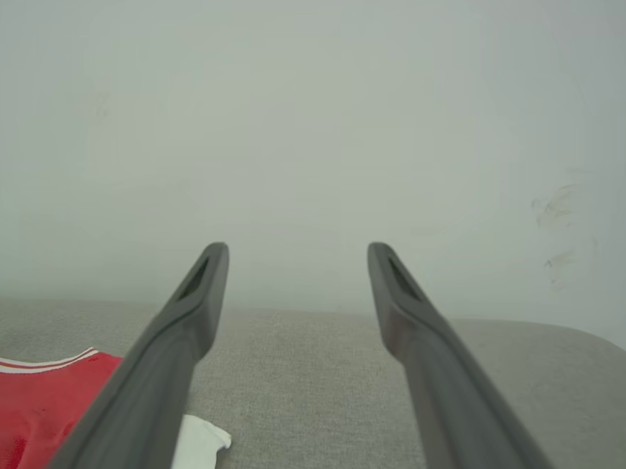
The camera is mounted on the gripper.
Query: What's the range from the camera to the spot at [155, 136]?
Result: 56.3 centimeters
Query: How far does the spot at [103, 11] lie from the point of view of this shot?
Result: 51.0 centimeters
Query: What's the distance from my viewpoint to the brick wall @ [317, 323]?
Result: There isn't a brick wall in this view.
Query: At which pixel can you see the pale wall, and how far away, in centimeters?
Result: [296, 85], 53.1 centimeters
